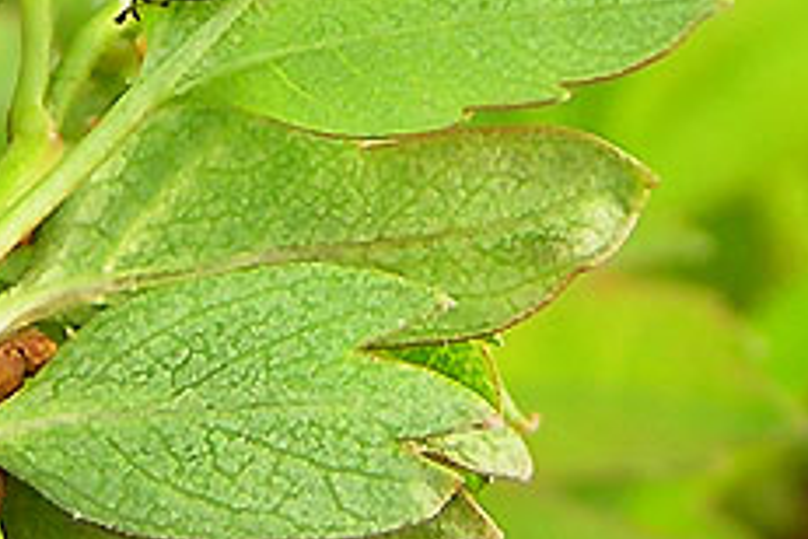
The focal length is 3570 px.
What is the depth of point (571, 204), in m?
0.060
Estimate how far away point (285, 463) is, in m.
0.059
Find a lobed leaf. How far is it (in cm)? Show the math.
Position in the image: (348, 215)
Edges: (40, 236), (641, 201)
Size in the image = √((641 − 40)² + (236 − 201)²) = 602 px
Physical size ≈ 1.0 cm
Depth = focal length × physical size / size in the image = 3570 × 1.0 / 602 = 5.9 cm
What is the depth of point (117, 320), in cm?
6.0
